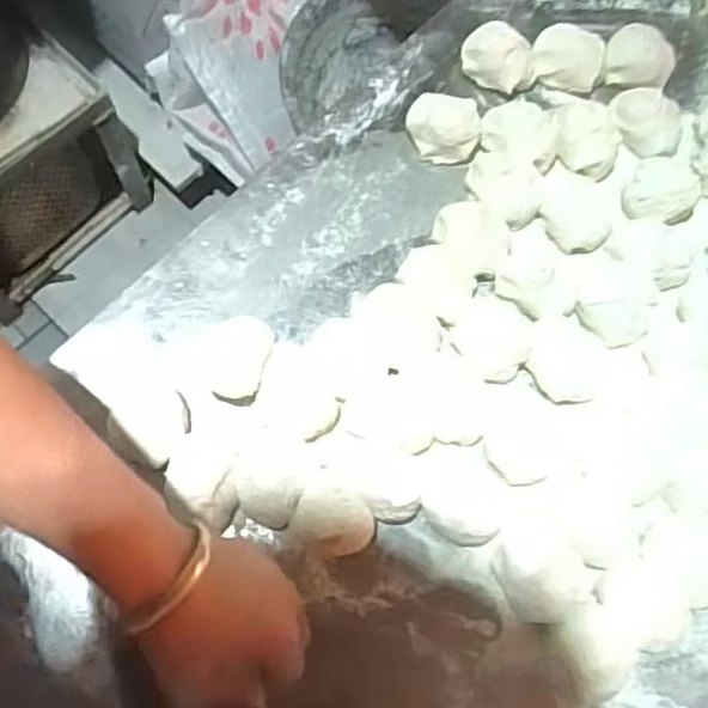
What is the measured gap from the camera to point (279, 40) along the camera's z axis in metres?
1.058

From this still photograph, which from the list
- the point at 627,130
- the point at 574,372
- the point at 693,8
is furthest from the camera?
the point at 693,8

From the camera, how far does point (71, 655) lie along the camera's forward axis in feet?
1.402

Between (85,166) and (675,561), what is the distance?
3.541 feet

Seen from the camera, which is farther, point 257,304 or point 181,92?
point 181,92

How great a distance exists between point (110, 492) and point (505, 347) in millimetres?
273

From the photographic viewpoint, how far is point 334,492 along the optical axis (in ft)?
1.395

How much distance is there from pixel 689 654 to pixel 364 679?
0.198m

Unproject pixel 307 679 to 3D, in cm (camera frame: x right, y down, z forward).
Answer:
(-2.7, 19.2, 43.0)

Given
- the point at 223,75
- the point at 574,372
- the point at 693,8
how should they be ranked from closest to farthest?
the point at 574,372 → the point at 693,8 → the point at 223,75

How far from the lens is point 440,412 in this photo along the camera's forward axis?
0.473 m

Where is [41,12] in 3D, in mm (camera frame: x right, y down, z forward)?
(-494, -539, 1151)

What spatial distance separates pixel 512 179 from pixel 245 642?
0.336 metres

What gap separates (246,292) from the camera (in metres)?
0.503

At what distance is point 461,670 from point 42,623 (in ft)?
0.818

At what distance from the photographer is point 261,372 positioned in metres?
0.457

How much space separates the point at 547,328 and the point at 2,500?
34.0cm

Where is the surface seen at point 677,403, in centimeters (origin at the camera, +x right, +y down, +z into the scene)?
(20.9, 3.2, 47.1)

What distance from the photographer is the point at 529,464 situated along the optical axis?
469 mm

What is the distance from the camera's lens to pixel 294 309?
1.643 feet

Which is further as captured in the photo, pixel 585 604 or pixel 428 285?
pixel 428 285

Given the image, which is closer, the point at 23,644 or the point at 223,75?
the point at 23,644

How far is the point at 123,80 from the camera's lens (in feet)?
4.260
